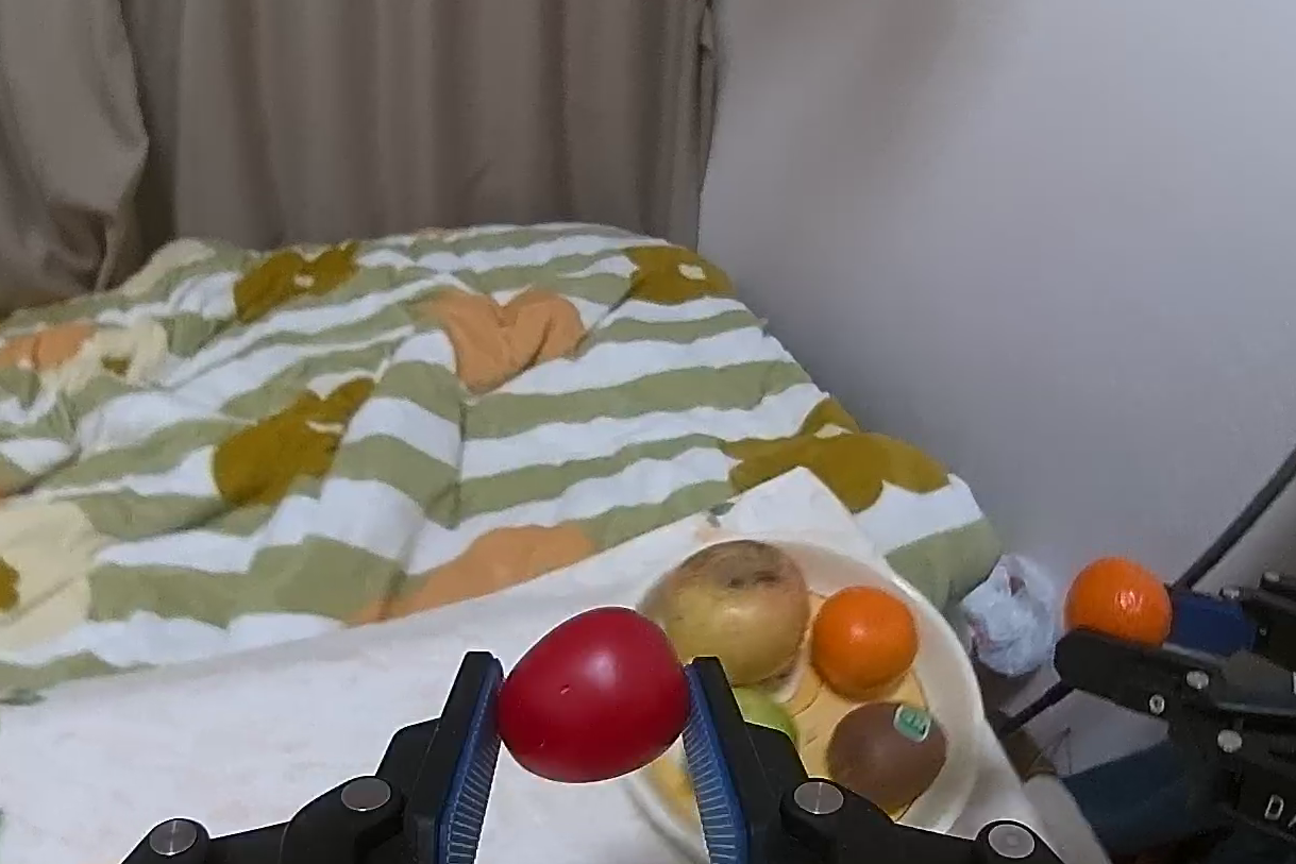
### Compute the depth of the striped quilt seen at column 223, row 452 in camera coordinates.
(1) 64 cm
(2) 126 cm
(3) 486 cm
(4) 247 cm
1

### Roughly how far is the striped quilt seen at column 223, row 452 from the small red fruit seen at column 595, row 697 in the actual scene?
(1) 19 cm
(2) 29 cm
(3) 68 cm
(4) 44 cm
3

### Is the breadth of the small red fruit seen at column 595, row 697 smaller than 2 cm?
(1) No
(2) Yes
1

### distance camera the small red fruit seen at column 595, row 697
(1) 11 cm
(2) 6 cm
1

